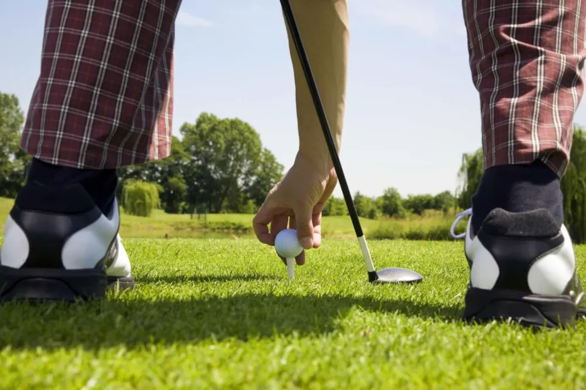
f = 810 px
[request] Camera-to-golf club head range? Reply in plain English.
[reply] Somewhere near 134.2 cm.
